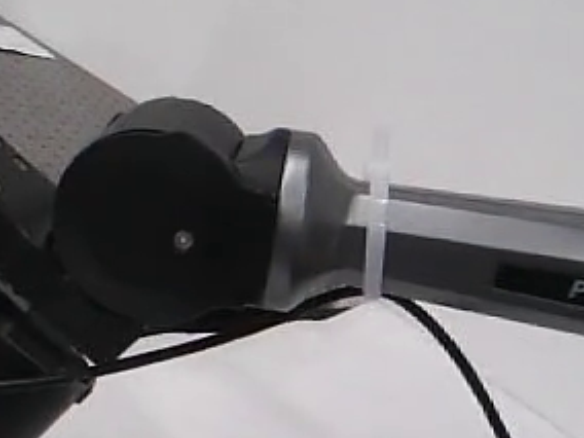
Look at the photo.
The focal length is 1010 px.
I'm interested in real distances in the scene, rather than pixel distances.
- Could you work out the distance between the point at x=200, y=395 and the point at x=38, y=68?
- I'd say 725 millimeters.
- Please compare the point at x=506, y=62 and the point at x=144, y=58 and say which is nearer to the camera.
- The point at x=506, y=62 is nearer.
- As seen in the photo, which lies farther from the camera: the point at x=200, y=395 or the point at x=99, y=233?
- I think the point at x=200, y=395.
